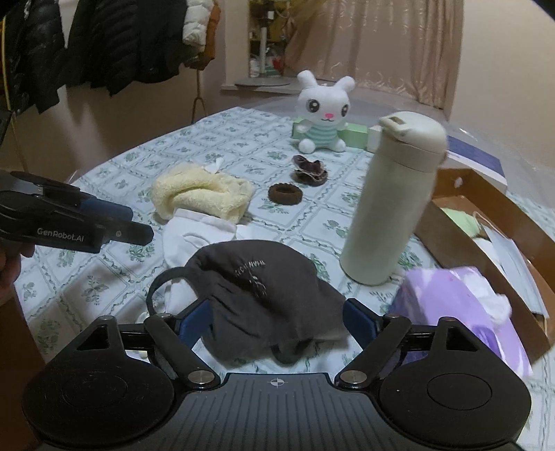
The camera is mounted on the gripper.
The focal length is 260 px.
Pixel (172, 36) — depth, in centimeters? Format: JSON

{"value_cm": 76.0}

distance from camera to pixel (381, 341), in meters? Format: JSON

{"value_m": 0.073}

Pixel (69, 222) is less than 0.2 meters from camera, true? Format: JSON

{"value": true}

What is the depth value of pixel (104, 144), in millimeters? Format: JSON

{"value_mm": 1171}

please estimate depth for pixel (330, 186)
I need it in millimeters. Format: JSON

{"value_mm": 430}

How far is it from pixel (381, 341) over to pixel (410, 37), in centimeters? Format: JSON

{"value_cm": 218.3}

